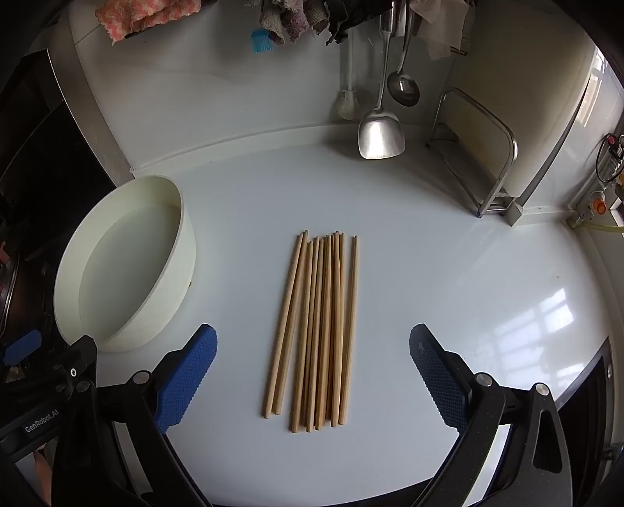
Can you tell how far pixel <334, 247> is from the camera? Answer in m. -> Depth: 0.317 meters.
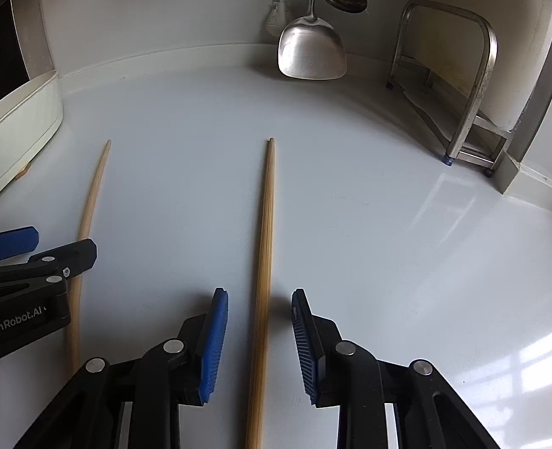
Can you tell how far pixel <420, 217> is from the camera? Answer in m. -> Depth: 0.174 meters.
